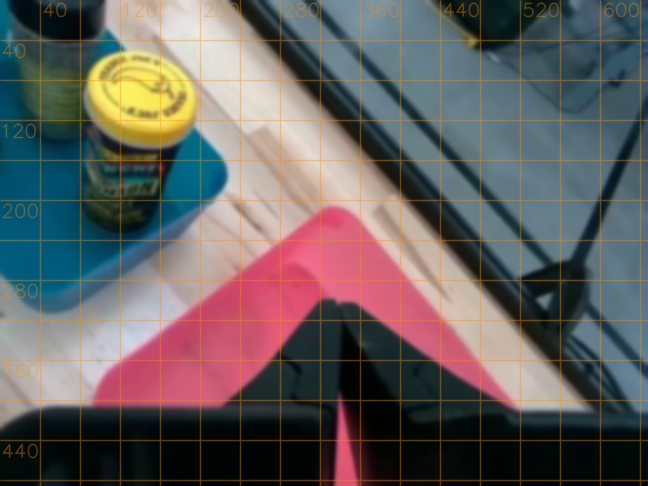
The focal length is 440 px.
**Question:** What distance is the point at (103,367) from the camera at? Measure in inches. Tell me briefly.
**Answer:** Roughly 9.5 inches from the viewpoint.

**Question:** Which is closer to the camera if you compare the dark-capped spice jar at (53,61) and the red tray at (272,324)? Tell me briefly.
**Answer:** The nearer one is the dark-capped spice jar.

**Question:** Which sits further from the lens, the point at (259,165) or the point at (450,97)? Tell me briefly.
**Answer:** The point at (450,97) is further.

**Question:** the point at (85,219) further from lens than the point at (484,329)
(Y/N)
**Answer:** N.

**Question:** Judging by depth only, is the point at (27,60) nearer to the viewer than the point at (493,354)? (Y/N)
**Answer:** Y.

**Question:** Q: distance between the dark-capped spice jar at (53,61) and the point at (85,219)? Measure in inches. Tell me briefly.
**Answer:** About 3.7 inches apart.

